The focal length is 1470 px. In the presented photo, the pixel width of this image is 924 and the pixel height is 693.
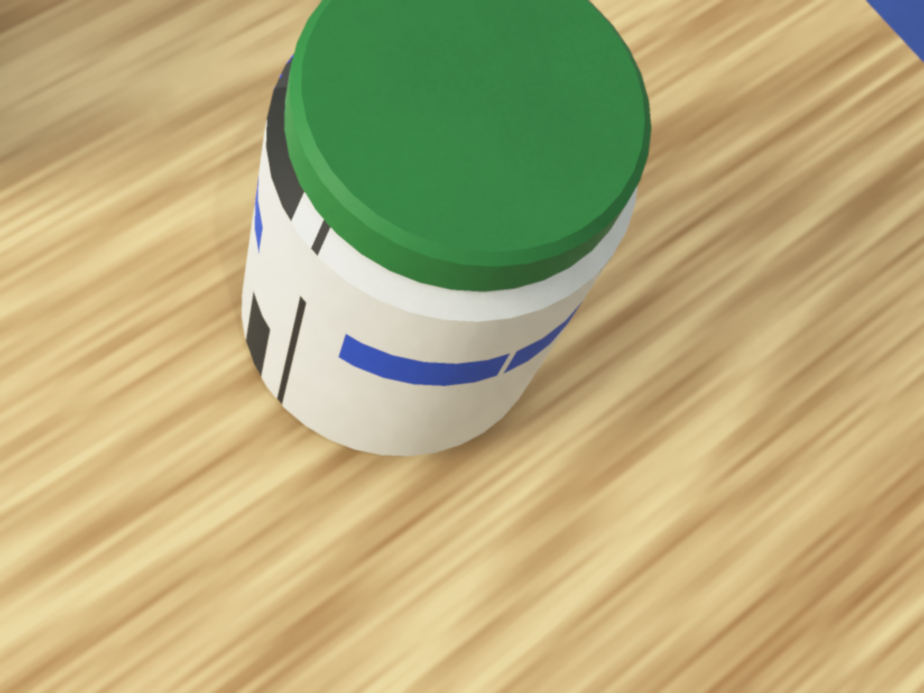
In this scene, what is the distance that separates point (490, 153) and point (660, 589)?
0.450ft

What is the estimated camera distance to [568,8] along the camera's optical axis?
0.287 m

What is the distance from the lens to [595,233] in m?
0.271

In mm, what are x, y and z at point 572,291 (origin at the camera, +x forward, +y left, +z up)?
(286, -22, 11)

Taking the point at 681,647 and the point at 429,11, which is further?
the point at 681,647

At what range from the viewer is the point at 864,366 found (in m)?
0.395

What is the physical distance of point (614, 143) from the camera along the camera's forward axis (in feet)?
0.910

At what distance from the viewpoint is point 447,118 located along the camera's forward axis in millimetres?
272

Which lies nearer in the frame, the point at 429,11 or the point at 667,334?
the point at 429,11

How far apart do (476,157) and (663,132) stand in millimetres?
154

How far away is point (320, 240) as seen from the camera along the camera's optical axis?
0.278 meters

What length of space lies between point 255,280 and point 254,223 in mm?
16

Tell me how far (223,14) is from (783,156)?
161 mm

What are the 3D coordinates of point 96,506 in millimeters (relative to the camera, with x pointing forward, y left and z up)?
(341, 85, -37)

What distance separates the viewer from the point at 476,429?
0.352m

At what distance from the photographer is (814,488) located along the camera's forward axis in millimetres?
378

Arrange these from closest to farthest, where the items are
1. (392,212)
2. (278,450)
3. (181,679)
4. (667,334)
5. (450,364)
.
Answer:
(392,212) → (450,364) → (181,679) → (278,450) → (667,334)

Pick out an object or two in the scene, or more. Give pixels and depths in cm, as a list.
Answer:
- jar (436, 209): 26.5 cm
